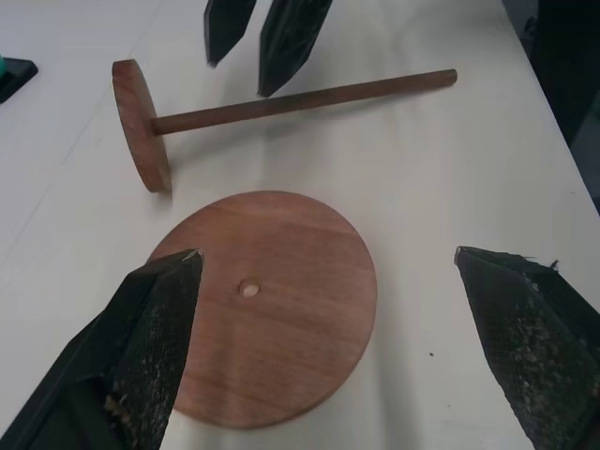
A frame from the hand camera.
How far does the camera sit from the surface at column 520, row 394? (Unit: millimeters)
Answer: Approximately 74mm
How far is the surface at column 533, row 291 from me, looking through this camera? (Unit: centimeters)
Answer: Approximately 7.0cm
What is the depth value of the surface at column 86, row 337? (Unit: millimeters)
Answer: Approximately 62mm
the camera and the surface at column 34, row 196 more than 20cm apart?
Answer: Yes
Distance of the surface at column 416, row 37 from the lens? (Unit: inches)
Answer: Approximately 13.5in
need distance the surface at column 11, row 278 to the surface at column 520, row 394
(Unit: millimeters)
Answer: Approximately 313mm
